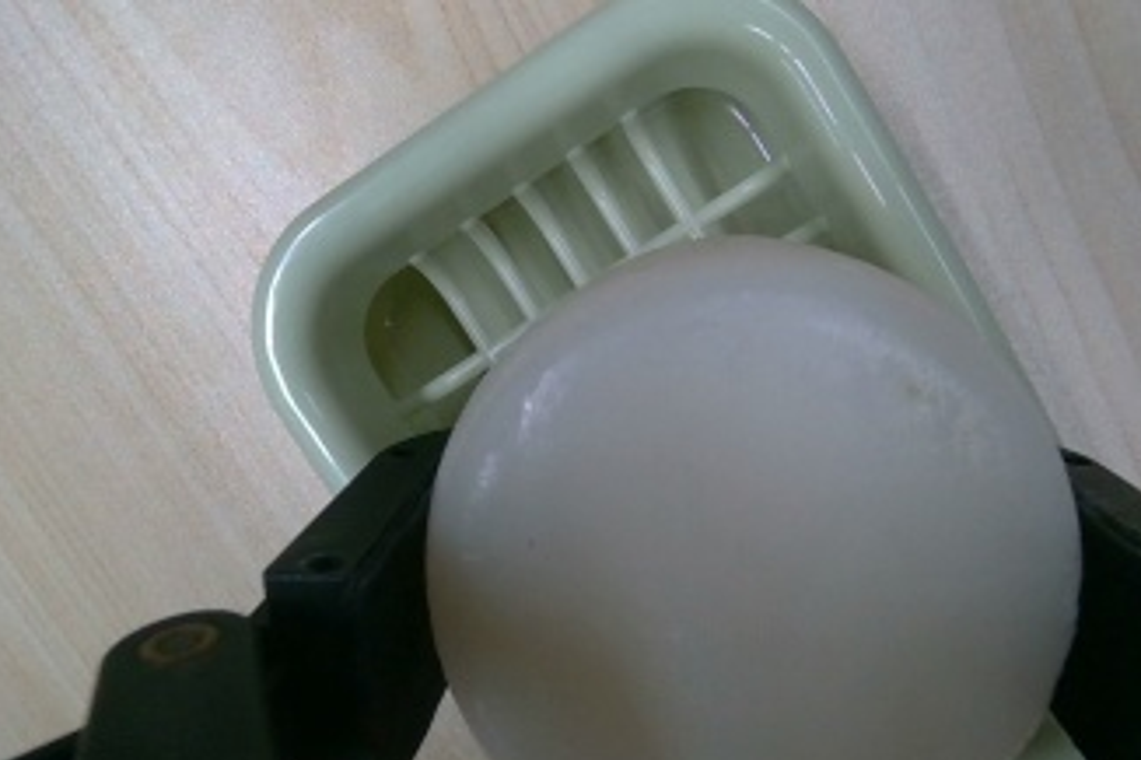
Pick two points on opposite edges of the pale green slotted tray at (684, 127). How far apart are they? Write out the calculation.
True span: about 8.0 cm
Edges: (261, 287), (900, 161)
Apparent span = sqrt((900 - 261)^2 + (287 - 161)^2) = 651 px
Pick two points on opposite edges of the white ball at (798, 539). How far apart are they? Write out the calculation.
True span: about 6.2 cm
Edges: (432, 539), (1076, 539)
Apparent span = 1076 - 432 = 644 px
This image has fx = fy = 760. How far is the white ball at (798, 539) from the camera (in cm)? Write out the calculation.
Depth = focal length * true span / apparent span = 760 * 6.2 / 644 = 7.3 cm
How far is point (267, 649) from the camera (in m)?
0.067
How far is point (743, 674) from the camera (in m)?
0.072
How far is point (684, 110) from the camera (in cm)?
11.0
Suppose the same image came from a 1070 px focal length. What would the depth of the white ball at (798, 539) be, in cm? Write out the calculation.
Depth = focal length * true span / apparent span = 1070 * 6.2 / 644 = 10.3 cm
